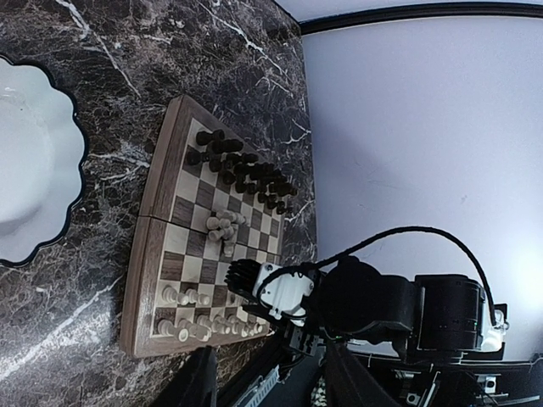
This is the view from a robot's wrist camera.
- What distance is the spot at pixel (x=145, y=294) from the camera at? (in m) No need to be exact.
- approximately 0.26 m
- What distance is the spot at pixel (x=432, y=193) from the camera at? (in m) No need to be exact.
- approximately 0.66 m
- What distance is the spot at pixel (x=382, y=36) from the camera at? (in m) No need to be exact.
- approximately 0.65 m
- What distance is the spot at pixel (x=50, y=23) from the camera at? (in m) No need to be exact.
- approximately 0.17 m
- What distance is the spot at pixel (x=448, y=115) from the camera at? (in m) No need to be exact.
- approximately 0.61 m
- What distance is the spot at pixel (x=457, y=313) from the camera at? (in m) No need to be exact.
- approximately 0.21 m
